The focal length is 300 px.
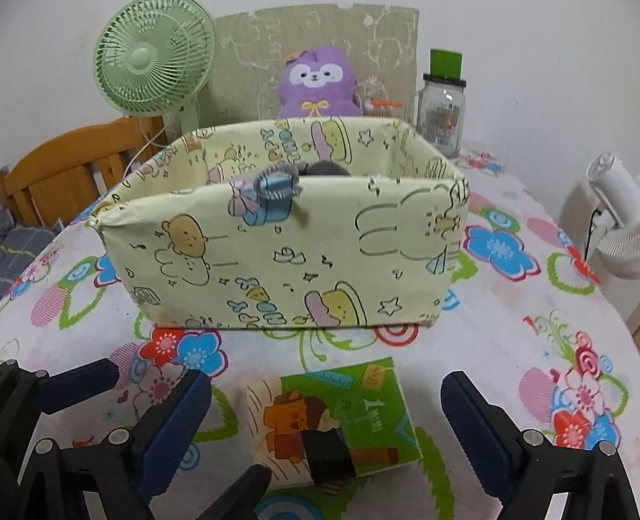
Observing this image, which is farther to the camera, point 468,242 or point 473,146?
point 473,146

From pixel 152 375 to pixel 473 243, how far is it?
11.18 inches

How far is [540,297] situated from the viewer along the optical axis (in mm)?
198

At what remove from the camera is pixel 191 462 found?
117mm

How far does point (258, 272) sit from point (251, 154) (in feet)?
0.496

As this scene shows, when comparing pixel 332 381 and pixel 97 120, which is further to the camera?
pixel 97 120

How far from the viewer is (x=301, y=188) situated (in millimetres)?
123

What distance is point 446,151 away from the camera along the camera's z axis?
44.6 cm

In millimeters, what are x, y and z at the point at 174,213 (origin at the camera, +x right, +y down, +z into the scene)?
(-66, -22, 124)

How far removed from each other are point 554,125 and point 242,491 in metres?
0.796

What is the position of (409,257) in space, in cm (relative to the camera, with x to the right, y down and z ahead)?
(4.4, -0.2, 14.5)

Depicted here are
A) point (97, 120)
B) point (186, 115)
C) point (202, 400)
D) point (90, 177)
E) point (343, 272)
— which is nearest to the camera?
point (202, 400)

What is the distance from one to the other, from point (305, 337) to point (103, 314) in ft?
0.578

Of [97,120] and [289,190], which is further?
[97,120]

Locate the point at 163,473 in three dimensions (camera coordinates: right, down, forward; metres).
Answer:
(-0.046, 0.060, 0.061)

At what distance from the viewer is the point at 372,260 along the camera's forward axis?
0.475ft

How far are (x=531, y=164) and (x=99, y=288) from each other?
0.811m

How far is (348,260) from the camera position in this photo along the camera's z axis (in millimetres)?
144

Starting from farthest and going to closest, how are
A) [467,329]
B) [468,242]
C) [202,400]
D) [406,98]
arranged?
[406,98] > [468,242] > [467,329] > [202,400]

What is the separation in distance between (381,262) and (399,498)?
11.6 cm

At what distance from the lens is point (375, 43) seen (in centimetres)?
46.7

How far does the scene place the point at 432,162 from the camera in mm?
159

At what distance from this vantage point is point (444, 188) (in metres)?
0.124
